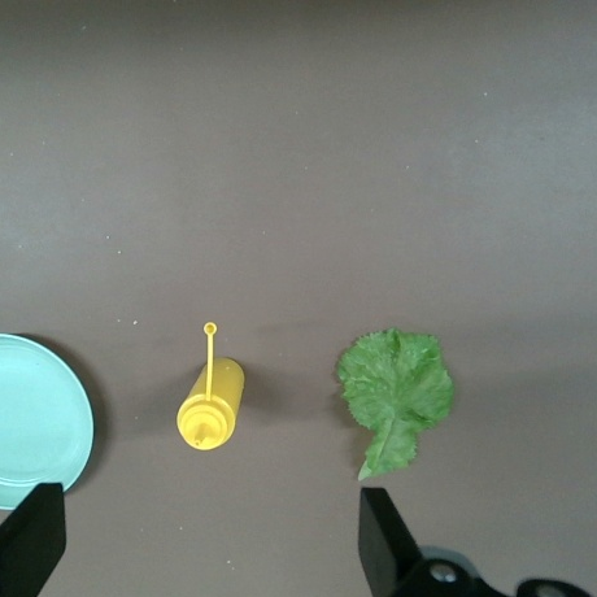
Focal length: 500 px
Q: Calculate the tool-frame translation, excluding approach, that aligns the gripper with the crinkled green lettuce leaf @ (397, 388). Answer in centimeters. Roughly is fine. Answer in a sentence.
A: To center the crinkled green lettuce leaf @ (397, 388) on the tool axis, the gripper moves 17 cm right and 6 cm down.
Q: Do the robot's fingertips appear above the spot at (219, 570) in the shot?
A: Yes.
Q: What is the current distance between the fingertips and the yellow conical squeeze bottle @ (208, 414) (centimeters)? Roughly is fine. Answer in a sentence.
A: From the fingertips, the distance to the yellow conical squeeze bottle @ (208, 414) comes to 24 cm.
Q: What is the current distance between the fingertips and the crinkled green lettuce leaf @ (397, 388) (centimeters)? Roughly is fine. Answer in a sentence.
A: From the fingertips, the distance to the crinkled green lettuce leaf @ (397, 388) comes to 41 cm.
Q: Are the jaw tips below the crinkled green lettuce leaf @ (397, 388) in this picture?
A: Yes.
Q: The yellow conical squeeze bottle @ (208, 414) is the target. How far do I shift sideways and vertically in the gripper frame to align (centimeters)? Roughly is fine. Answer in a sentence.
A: In the end effector's frame, pointing the fingers straight at the yellow conical squeeze bottle @ (208, 414) calls for a shift of 2 cm left and 5 cm down.
